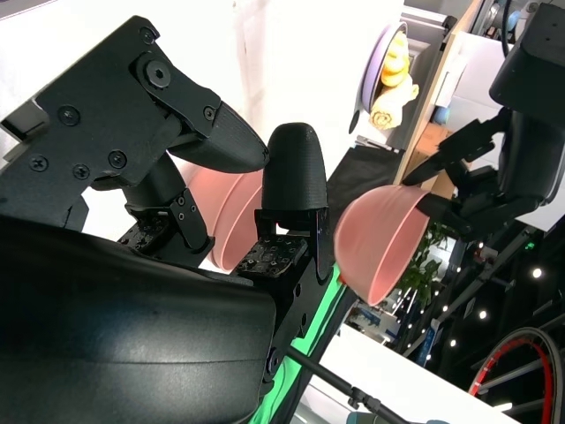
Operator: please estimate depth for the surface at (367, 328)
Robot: ~487.2 centimetres
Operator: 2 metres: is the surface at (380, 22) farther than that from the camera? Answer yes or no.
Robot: no
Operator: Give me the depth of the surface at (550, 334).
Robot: ~340.8 centimetres
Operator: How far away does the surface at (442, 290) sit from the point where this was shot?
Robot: ~468.9 centimetres
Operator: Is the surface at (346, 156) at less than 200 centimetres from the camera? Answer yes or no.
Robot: yes
